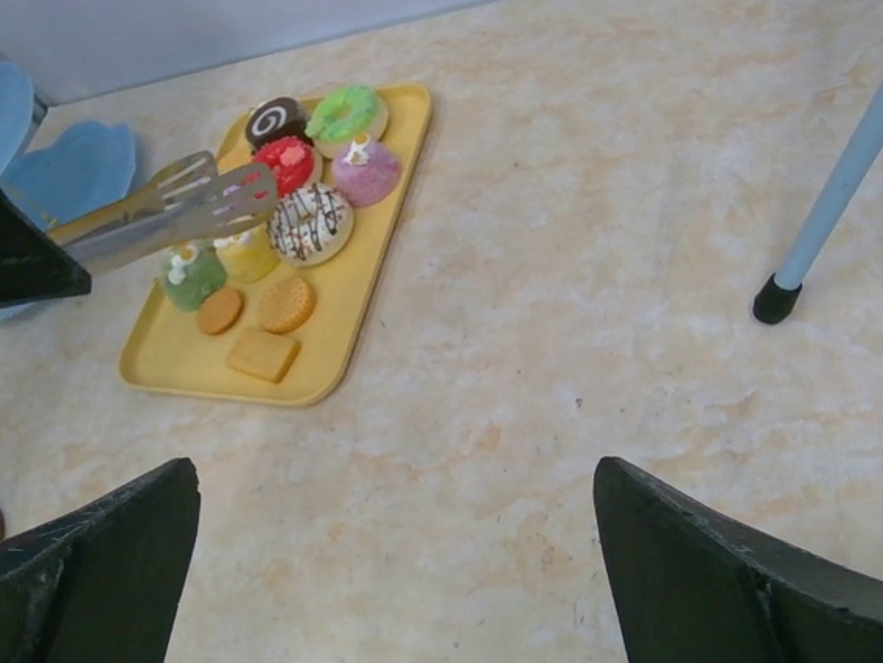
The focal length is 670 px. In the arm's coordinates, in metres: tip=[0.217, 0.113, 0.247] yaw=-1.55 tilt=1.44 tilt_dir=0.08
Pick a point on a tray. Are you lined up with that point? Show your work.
Tray: pixel (173, 358)
Spot straight below the gripper: (587, 652)
Error right in the image ≈ -0.302 m
Error up in the image ≈ 0.245 m
Image right, in the arm's axes = (cos(yaw), sin(yaw)) = (cos(-1.55), sin(-1.55)) = (0.021, -1.000)
Image up, in the arm's axes = (-sin(yaw), cos(yaw)) = (1.000, 0.021)
Move = error right × image right + error up × image up = -0.302 × (0.021, -1.000) + 0.245 × (1.000, 0.021) = (0.239, 0.307) m
Goal = tip + move = (0.217, 0.113) + (0.239, 0.307) = (0.456, 0.420) m
Distance to move = √(0.239² + 0.307²) = 0.389 m
Lined up (within 0.02 m)? 0.389 ≥ 0.02, so no
